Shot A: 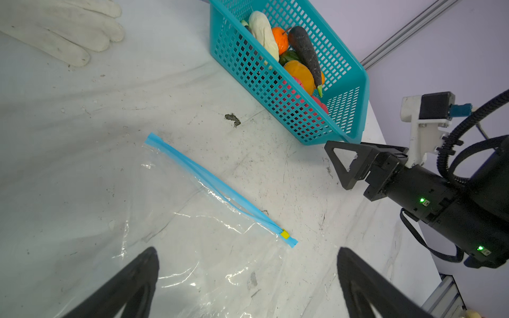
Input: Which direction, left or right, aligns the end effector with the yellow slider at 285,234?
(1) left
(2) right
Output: 2
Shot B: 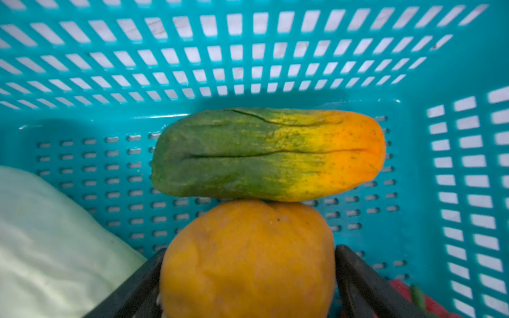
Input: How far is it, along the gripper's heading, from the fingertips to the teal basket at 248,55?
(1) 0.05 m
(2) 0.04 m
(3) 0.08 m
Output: 2
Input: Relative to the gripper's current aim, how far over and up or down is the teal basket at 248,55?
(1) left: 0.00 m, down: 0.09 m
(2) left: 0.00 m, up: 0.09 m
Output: 2
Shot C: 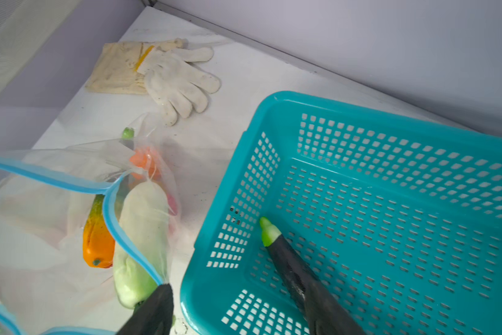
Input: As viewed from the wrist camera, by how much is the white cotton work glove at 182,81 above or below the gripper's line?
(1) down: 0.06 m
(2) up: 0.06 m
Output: 2
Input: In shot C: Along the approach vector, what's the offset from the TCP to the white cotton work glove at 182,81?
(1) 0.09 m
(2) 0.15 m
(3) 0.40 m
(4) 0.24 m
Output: 3
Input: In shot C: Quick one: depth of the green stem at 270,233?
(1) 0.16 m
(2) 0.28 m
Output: 2
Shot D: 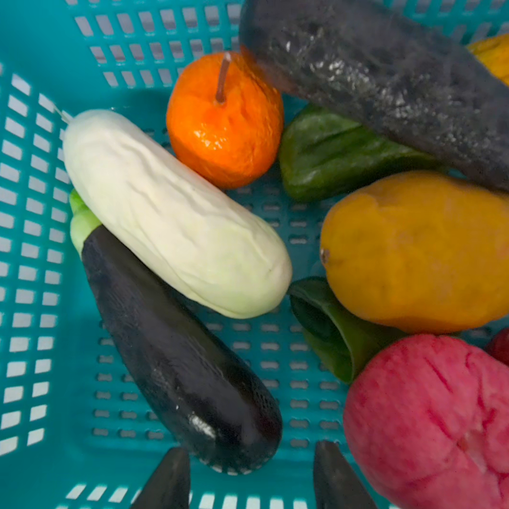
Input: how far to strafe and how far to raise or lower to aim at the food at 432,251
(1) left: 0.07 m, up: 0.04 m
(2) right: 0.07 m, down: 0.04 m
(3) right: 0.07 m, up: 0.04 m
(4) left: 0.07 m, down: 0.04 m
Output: 3
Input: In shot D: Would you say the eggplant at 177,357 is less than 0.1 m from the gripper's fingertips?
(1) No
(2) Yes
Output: 2
